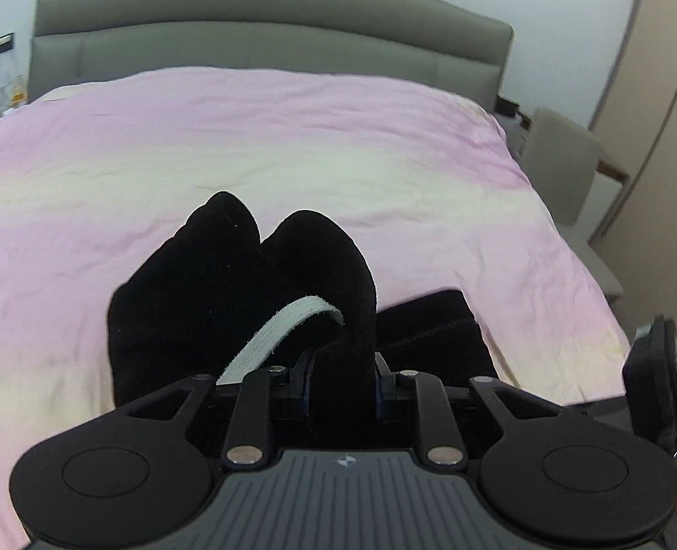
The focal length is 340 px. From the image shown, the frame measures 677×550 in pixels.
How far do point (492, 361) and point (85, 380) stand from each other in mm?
465

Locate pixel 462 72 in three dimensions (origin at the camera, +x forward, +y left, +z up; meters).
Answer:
(1.019, -0.444, 0.734)

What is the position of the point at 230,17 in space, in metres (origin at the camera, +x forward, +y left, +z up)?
(0.835, 0.360, 0.836)

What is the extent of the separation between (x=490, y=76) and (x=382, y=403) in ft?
4.46

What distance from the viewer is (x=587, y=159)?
98.5 cm

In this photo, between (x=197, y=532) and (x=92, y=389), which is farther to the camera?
(x=92, y=389)

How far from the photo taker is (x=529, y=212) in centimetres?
68.4

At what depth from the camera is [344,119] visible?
71.3 centimetres

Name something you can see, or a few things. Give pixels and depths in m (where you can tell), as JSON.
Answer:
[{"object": "pants", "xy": [271, 280]}, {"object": "pink sheet", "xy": [298, 142], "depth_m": 0.642}, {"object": "grey chair", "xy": [560, 165], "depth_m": 0.998}, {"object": "grey padded headboard", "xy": [271, 37], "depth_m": 0.881}, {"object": "grey drawstring", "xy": [279, 330]}]

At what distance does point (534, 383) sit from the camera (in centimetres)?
37.4

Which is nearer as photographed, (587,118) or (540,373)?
(540,373)

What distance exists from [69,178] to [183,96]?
0.32 metres

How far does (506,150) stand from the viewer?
92.2cm

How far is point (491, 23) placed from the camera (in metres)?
0.94

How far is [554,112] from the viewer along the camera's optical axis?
0.90 m

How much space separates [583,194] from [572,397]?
1.08 m

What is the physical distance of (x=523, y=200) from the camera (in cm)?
74.3

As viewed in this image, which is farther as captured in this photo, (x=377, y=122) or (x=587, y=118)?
(x=587, y=118)
